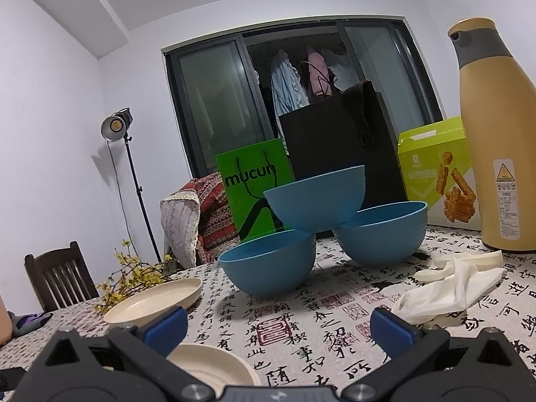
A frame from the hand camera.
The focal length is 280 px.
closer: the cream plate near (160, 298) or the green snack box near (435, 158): The green snack box.
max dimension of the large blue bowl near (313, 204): 0.126 metres.
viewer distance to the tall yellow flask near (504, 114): 0.230 metres.
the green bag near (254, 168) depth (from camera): 0.689 metres.
